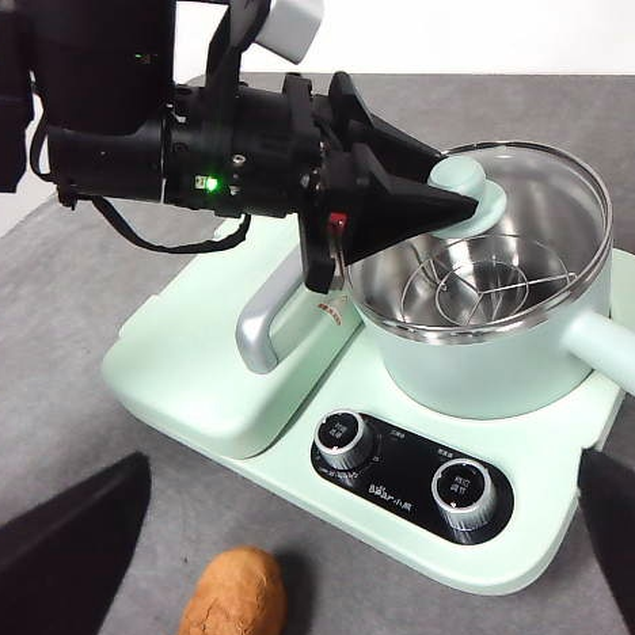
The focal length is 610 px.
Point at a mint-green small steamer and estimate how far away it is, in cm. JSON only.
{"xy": [489, 368], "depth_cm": 33.8}
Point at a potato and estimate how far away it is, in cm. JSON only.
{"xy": [232, 603], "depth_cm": 35.9}
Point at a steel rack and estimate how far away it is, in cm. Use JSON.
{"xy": [475, 291], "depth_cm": 40.0}
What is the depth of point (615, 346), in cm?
31.2
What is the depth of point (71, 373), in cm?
61.6
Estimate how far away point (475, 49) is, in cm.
76.0
